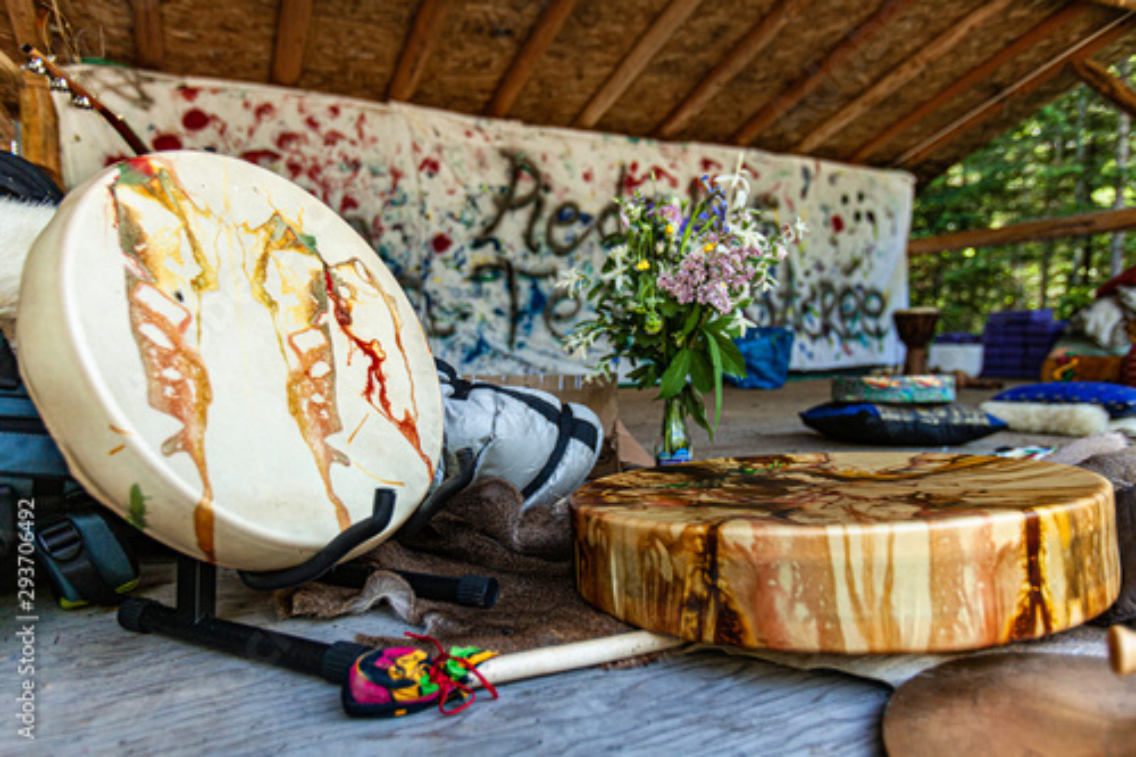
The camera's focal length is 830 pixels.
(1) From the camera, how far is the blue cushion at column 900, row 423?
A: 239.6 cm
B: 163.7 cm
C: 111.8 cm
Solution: B: 163.7 cm
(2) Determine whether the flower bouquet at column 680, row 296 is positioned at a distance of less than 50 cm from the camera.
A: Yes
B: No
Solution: B: No
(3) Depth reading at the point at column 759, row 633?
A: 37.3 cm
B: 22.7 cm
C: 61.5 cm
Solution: C: 61.5 cm
